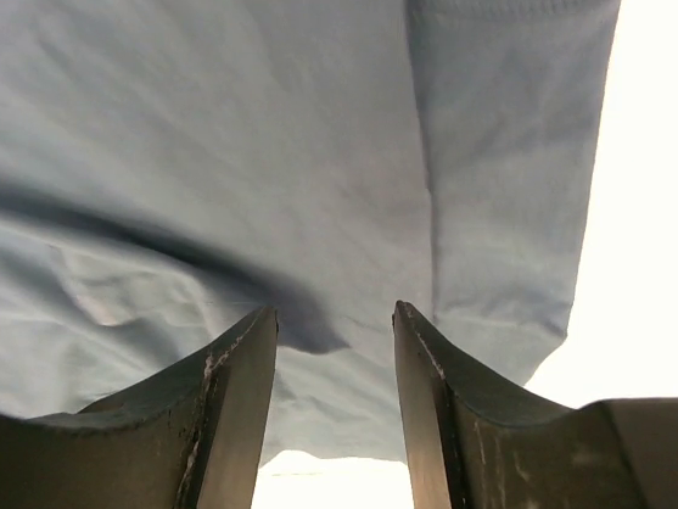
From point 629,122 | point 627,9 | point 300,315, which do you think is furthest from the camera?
point 300,315

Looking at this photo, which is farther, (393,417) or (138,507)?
(393,417)

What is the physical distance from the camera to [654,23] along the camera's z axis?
129mm

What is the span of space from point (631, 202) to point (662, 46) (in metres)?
0.057

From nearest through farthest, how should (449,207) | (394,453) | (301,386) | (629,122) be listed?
1. (629,122)
2. (449,207)
3. (301,386)
4. (394,453)

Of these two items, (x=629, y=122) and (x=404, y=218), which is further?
(x=404, y=218)

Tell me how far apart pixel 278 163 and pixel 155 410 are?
11.8 cm

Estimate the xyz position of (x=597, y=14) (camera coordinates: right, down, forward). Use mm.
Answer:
(69, -65, 126)

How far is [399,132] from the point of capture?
0.159m

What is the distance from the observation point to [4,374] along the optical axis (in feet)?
1.001

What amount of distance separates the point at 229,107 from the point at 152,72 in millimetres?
26

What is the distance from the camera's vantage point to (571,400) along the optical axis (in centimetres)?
27.2

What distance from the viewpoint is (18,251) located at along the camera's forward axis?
0.740 ft

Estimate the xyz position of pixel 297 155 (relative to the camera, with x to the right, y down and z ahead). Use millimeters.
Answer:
(-15, -35, 170)

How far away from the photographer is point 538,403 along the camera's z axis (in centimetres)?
7.2

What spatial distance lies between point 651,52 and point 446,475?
0.136 meters

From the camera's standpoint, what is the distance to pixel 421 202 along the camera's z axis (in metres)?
0.179

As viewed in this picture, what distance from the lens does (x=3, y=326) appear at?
270 mm

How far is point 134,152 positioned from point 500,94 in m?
0.130

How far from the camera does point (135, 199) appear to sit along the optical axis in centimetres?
19.4

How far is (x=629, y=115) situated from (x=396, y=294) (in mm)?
112

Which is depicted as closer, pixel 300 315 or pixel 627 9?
pixel 627 9

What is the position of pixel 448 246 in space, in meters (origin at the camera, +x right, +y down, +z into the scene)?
(0.044, -0.003, 0.192)
